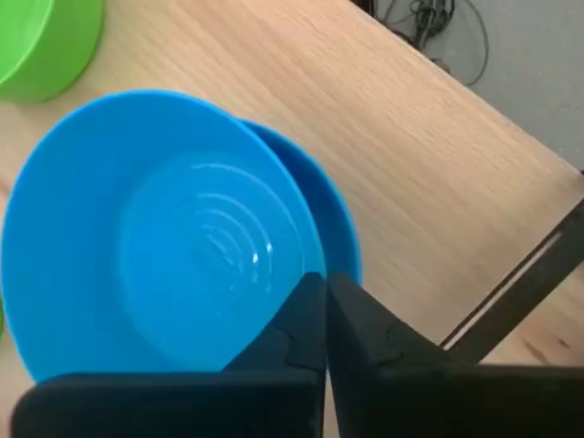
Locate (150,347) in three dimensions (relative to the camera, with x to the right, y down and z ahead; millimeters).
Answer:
(-60, 55, 166)

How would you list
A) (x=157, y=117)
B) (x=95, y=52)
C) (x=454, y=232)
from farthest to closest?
(x=95, y=52), (x=454, y=232), (x=157, y=117)

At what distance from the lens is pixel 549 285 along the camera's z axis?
0.471 feet

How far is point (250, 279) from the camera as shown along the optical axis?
6.31 inches

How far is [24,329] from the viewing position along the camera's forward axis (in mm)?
136

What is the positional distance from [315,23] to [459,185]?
0.104m

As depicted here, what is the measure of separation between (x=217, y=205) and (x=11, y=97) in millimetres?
142

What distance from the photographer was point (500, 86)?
3.477 ft

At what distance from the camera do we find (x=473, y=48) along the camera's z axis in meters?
1.072

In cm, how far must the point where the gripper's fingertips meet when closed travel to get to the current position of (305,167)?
5.7

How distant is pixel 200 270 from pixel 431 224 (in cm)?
10.6

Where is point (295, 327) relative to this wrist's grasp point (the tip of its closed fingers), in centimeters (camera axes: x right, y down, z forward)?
(-0.8, 0.1, -3.8)

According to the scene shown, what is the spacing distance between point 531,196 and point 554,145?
1.052m

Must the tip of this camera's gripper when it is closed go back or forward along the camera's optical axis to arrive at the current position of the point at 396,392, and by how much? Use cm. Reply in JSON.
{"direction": "back", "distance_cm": 5.5}

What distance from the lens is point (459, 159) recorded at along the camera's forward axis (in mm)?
180

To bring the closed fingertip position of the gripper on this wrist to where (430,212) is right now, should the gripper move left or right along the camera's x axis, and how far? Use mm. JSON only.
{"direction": "right", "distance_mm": 55}

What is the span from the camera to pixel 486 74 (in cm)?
106.7

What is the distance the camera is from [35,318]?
0.140m

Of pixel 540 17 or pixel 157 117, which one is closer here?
pixel 157 117

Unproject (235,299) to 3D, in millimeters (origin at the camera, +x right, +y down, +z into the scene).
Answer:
(-23, 33, 163)

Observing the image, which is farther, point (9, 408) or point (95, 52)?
point (9, 408)

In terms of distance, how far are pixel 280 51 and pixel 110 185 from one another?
0.343 feet

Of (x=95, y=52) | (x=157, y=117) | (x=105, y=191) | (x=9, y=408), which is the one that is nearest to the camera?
(x=157, y=117)

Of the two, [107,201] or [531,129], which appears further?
[531,129]

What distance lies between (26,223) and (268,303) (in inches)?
3.71

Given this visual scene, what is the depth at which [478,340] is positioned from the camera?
149mm

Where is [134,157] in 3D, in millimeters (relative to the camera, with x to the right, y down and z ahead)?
(-61, -24, 152)
